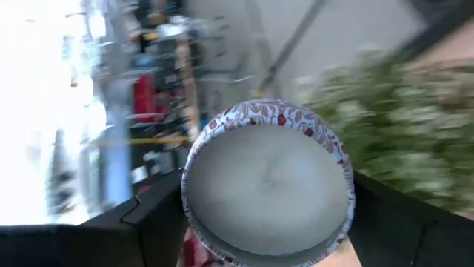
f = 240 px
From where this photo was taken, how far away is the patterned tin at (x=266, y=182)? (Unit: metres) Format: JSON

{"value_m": 0.093}

